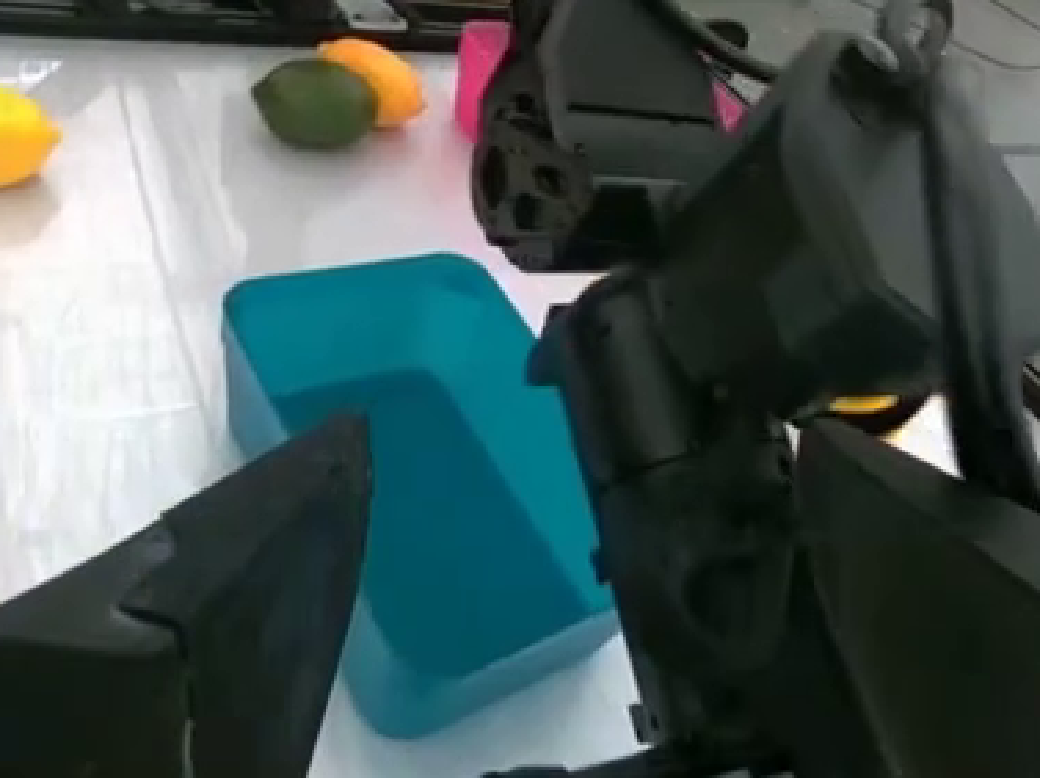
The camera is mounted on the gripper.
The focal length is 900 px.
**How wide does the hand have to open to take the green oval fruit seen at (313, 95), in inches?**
around 2.9 in

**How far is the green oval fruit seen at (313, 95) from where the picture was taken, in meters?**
around 0.553 m

